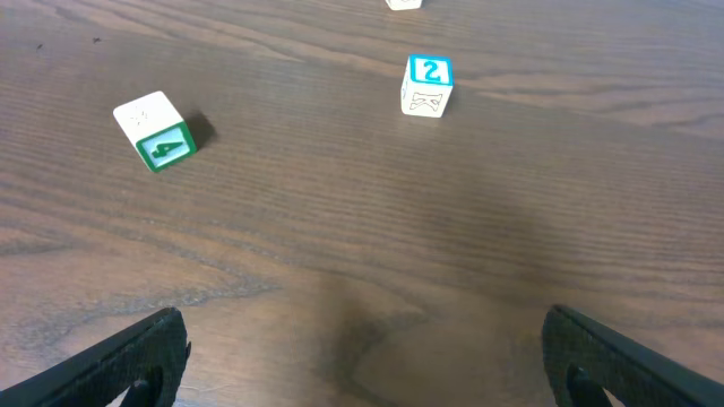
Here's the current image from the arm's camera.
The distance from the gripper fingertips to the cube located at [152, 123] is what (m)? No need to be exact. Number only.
0.18
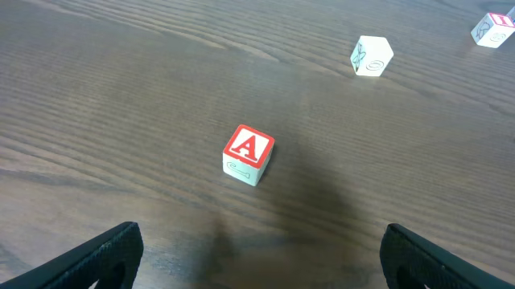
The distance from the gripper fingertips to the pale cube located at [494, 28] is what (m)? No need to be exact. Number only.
0.43
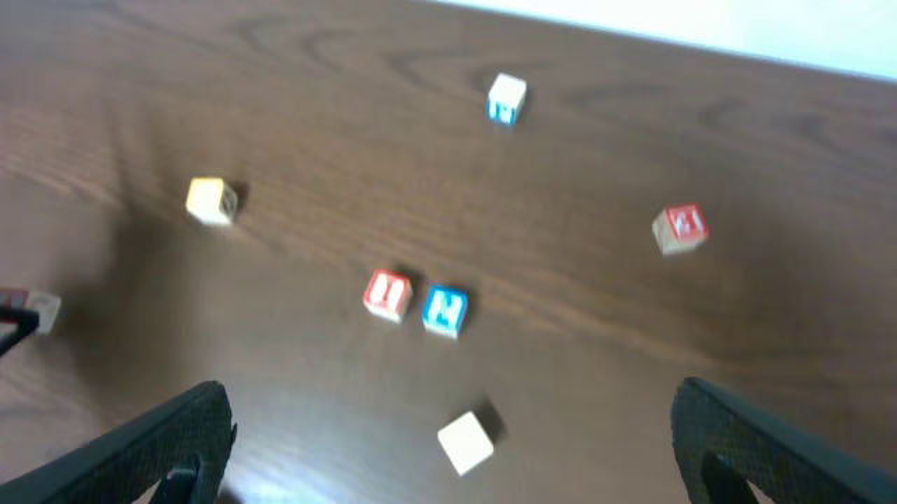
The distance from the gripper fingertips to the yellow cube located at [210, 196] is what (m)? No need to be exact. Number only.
0.39
